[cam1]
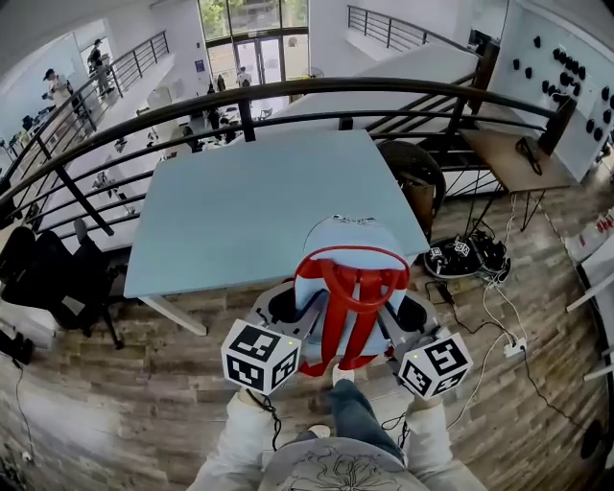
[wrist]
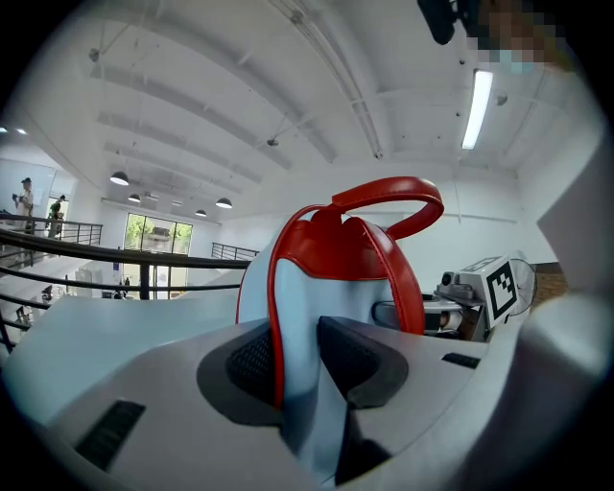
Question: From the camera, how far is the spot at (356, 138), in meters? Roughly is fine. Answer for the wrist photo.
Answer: 2.4

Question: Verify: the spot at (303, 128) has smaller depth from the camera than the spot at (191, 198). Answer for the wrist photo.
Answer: yes

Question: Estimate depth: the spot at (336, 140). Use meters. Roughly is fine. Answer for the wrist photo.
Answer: 2.6

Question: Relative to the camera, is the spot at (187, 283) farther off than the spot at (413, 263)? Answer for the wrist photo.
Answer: yes

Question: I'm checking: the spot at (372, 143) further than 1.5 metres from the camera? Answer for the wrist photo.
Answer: yes

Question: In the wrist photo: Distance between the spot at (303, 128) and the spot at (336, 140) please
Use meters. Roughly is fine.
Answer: 0.7

